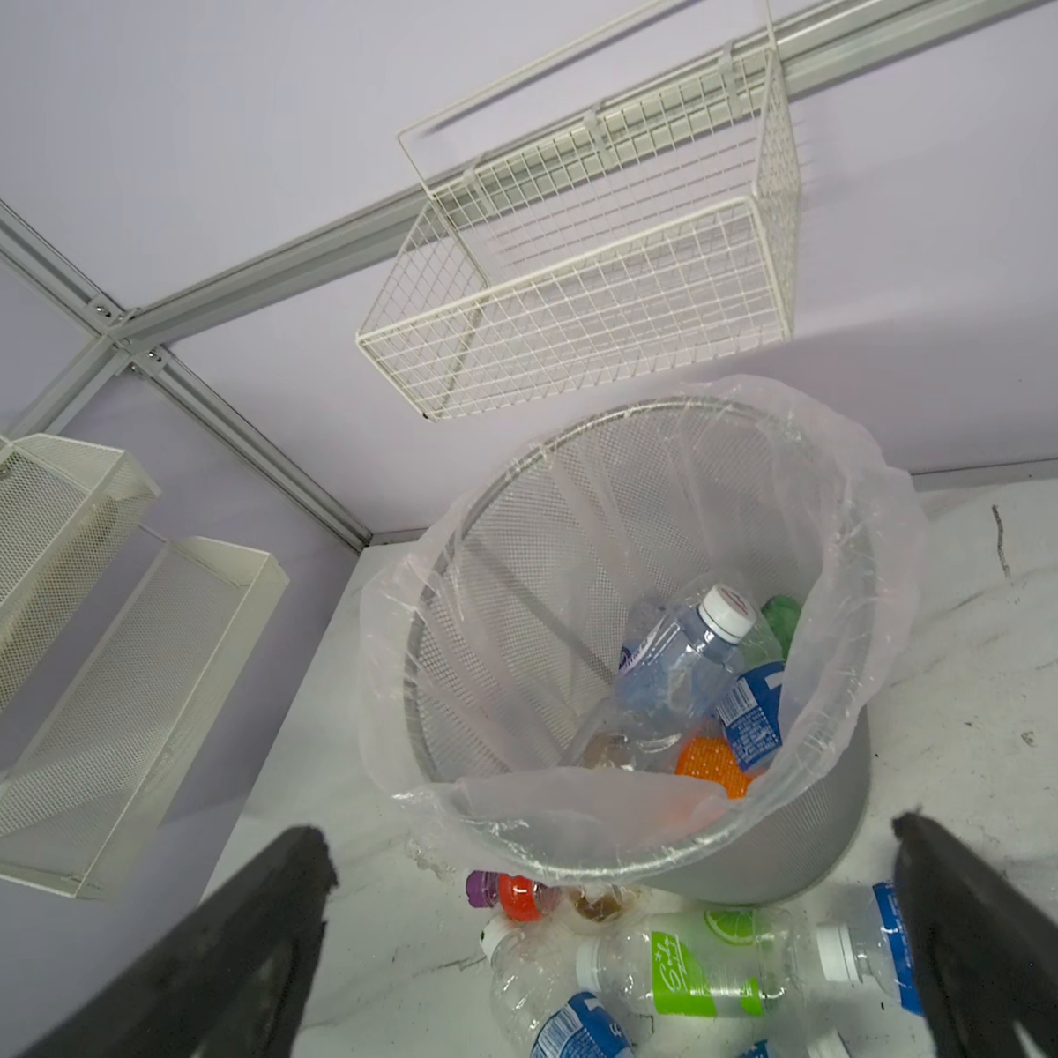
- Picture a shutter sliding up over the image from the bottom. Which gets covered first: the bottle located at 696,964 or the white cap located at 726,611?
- The bottle.
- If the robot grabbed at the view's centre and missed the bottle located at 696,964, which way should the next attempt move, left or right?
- Right.
